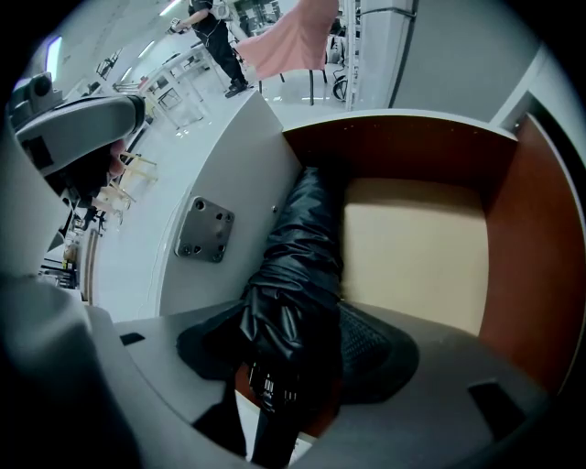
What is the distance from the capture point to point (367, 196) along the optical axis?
6.61 inches

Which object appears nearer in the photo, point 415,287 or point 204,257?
point 204,257

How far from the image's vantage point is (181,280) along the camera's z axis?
0.077 meters

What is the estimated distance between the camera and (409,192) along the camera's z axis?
0.148 metres

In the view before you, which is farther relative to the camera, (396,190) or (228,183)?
(396,190)

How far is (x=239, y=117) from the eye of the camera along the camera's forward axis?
9.5 centimetres

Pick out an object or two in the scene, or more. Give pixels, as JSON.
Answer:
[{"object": "folded black umbrella", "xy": [301, 267]}]

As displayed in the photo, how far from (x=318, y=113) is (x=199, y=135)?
116.7 cm

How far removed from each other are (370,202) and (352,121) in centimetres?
9.9

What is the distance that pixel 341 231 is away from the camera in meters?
0.167

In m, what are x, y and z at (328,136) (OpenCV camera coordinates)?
(0.038, -0.108, 0.134)

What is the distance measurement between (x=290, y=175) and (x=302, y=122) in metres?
0.065

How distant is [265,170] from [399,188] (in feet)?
0.567

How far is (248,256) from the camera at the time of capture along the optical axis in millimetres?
128

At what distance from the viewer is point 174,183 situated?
94.1cm

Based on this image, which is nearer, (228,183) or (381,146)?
(228,183)

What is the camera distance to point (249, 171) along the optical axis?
0.116 meters

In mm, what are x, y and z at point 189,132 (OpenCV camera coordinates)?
(-1210, -1159, 1141)
